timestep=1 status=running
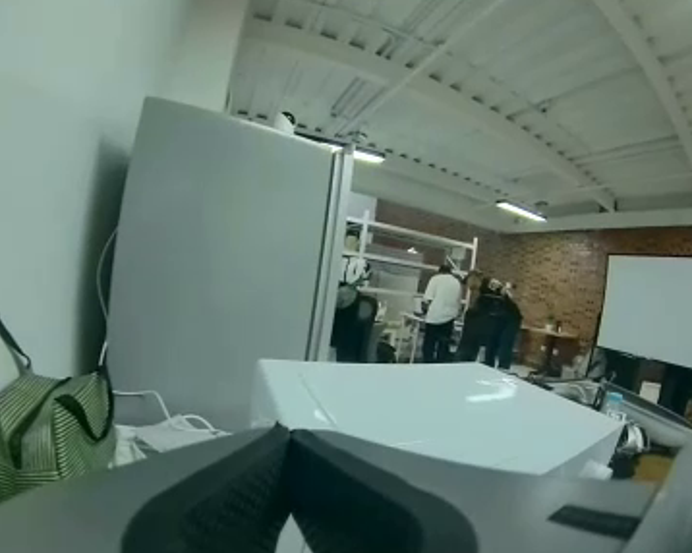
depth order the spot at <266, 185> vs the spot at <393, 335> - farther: spot at <393, 335>
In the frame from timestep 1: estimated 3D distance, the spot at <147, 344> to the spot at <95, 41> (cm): 73.5
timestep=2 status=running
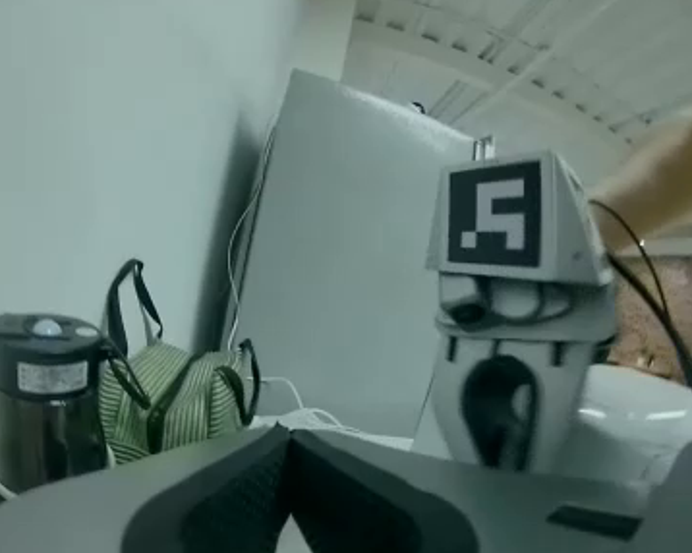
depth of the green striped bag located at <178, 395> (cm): 31.0
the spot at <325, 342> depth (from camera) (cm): 62.7
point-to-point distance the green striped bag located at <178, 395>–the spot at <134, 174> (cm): 28.0
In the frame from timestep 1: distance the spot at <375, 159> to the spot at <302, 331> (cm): 316.6
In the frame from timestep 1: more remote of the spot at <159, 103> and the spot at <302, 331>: spot at <302, 331>
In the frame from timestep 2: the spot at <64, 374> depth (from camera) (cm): 11.2
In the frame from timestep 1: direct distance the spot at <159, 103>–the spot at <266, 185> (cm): 32.1
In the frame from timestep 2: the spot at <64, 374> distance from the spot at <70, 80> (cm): 22.4
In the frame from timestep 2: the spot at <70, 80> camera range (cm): 13.9
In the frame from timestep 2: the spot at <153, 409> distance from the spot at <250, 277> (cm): 33.6
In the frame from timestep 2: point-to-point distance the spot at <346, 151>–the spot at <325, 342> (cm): 41.8
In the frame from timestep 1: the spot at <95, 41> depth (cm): 39.9
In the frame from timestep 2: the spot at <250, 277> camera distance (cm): 56.5
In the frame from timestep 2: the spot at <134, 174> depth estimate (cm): 27.8
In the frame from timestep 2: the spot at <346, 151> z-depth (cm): 60.2
